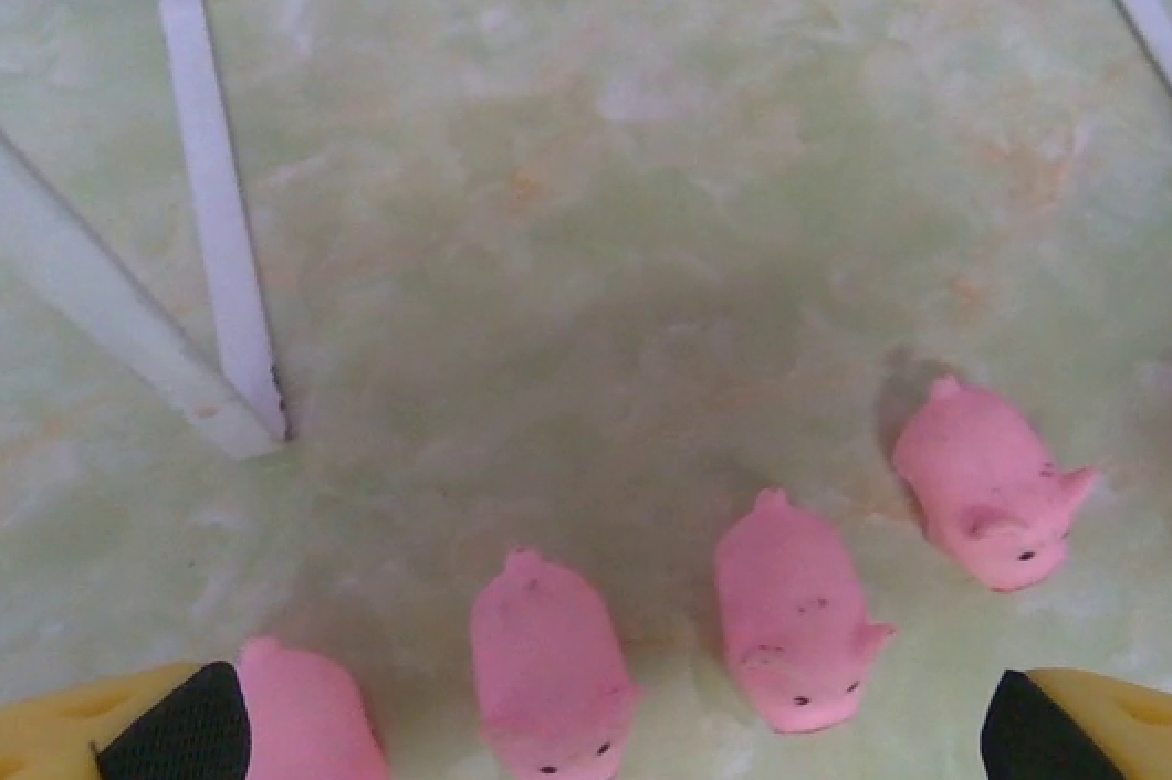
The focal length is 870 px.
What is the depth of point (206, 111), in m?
0.232
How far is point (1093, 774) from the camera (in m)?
0.078
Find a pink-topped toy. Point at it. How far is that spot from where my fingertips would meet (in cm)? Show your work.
Where the fingertips would meet: at (618, 655), depth ~ 9.5 cm
Pink-topped toy: at (998, 504), depth ~ 18.7 cm
Ahead = object depth - fingertip depth = 18.7 - 9.5 = 9.2 cm
Right of the fingertips ~ 8.3 cm
Down from the fingertips ~ -0.4 cm
Straight-line distance = sqrt(ahead**2 + right**2 + down**2) = sqrt(9.2**2 + 8.3**2 + (-0.4)**2) = 12.4 cm
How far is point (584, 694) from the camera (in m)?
0.167
